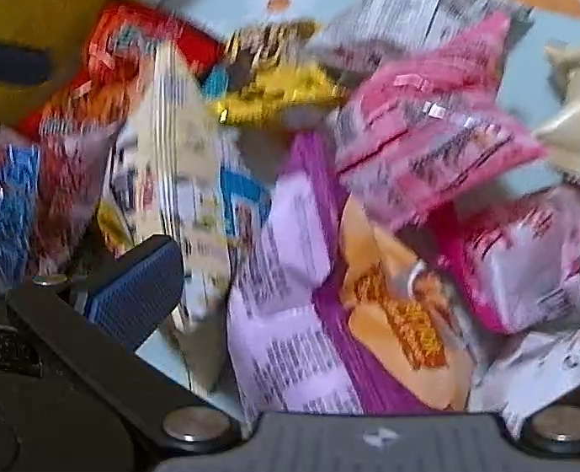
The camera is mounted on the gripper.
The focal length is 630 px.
A straight line from the pink packet at pixel <428, 123> to the red packet at pixel <134, 45> would be 0.191 m long.
The distance between the lens and the purple packet at pixel <302, 308> is 0.206 m.
For the surface at <395, 136> versus the surface at <0, 340>, the deeper object is the surface at <395, 136>.
The depth of the red packet at pixel <134, 45> is 0.357 m.
From the lens, the pink packet at pixel <428, 123> is about 0.267 m away.
In this image, the depth of the surface at <294, 297> is roughly 0.207 m.
The segment joining the purple packet at pixel <302, 308> and the surface at <73, 2> has a length of 0.268 m.
